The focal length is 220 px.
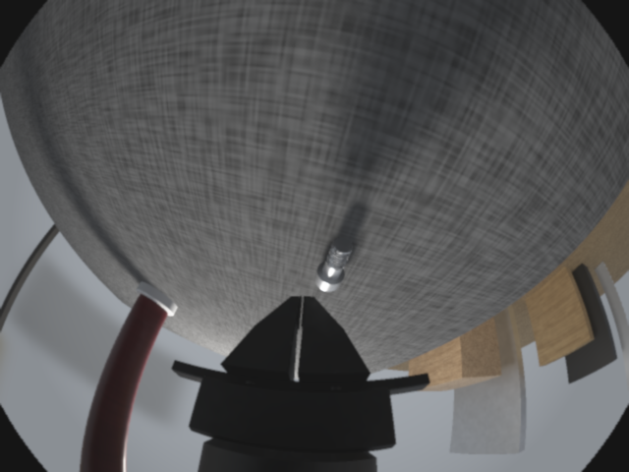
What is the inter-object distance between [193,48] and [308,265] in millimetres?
150

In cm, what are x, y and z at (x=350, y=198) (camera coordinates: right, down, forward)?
(1.8, -1.9, 11.0)

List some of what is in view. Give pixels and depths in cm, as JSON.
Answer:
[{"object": "bolt", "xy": [333, 265], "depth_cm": 12.8}]

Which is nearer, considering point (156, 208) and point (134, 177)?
point (134, 177)

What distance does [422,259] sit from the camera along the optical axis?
130mm

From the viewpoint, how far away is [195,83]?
0.077 m

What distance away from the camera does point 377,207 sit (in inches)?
4.33

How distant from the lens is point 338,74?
6.8cm

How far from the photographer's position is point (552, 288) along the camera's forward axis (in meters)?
1.191

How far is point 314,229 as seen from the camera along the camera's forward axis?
0.131 metres

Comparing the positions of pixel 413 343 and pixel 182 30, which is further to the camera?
pixel 413 343

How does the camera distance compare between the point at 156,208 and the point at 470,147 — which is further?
the point at 156,208

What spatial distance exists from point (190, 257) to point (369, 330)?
0.204 meters

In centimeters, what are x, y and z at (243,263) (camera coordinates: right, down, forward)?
(-5.9, 2.2, 17.5)

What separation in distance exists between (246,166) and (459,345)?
1.603 metres

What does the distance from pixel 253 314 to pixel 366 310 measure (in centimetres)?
14.5

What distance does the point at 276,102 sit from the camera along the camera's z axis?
0.081 metres

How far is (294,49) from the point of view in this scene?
6.3cm
